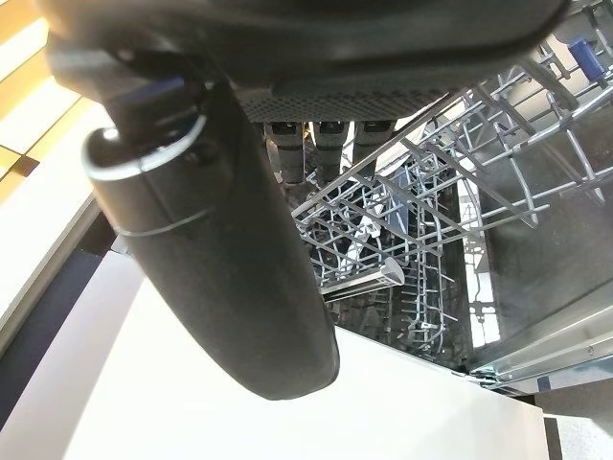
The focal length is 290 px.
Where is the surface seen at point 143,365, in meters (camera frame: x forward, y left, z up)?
(0.235, 0.129, -0.100)

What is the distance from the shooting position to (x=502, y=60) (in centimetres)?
5.0

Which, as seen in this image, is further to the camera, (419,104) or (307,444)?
(307,444)

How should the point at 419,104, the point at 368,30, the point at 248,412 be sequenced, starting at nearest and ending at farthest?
the point at 368,30 → the point at 419,104 → the point at 248,412

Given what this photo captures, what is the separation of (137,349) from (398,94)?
0.260 m

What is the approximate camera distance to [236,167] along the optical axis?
53mm

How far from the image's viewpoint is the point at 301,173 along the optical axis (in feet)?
0.570

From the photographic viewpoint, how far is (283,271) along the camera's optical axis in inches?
2.56

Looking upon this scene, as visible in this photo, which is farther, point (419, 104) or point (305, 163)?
point (305, 163)

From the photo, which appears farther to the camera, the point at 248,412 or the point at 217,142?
the point at 248,412

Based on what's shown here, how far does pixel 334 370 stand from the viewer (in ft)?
0.308

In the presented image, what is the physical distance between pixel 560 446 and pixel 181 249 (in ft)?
3.140

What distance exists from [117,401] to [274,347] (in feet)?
0.707

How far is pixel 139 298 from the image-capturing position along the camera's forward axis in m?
0.249

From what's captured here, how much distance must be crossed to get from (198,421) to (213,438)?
2.0 centimetres

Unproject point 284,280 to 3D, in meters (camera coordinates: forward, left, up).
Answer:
(0.066, 0.004, -0.009)

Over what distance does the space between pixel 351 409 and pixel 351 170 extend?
312mm

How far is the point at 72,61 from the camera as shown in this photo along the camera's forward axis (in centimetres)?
4.7

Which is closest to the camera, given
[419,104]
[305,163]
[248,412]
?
[419,104]

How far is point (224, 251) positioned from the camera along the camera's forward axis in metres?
0.056

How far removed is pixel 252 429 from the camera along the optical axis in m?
0.276

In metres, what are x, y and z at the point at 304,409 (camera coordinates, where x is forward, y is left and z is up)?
(0.318, -0.001, -0.184)
